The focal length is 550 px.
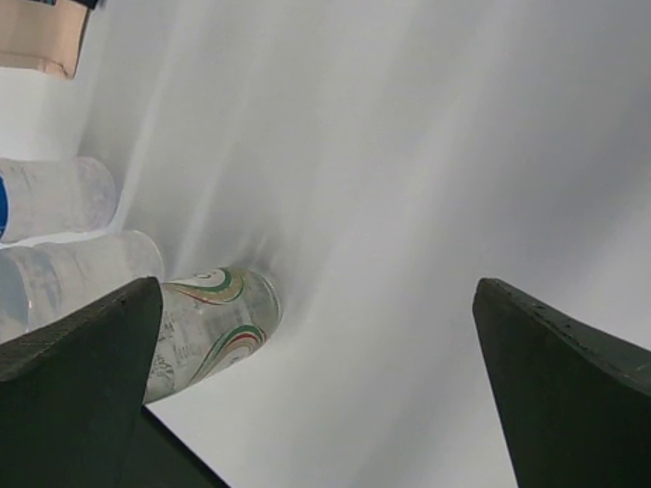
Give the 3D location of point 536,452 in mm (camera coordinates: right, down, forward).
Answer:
(42, 41, 110)

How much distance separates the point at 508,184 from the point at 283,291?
0.170 m

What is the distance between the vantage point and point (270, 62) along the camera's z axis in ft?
1.211

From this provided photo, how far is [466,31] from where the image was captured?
11.89 inches

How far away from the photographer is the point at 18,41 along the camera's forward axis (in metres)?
0.440

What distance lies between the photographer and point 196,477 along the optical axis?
1.500 ft

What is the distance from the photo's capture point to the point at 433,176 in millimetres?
323

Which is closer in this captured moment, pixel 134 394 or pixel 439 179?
pixel 134 394

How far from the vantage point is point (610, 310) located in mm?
286

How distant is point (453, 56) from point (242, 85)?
0.151 meters

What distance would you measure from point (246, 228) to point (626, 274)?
24.3 cm

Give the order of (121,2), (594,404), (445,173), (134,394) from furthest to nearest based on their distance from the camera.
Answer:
(121,2)
(445,173)
(134,394)
(594,404)

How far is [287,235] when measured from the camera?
382 millimetres

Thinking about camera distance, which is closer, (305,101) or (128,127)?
(305,101)

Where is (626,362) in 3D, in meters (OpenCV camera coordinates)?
(0.048, 0.019, 0.088)

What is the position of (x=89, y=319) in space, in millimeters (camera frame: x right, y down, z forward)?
(-47, 15, 108)

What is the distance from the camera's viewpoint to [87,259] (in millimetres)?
395

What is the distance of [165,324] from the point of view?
30.2cm

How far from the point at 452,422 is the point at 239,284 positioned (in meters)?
0.159

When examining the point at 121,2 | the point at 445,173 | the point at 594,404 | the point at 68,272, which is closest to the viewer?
the point at 594,404

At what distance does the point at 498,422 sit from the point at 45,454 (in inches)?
11.25

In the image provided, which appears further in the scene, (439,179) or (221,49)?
(221,49)

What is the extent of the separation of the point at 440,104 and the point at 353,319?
14.7cm
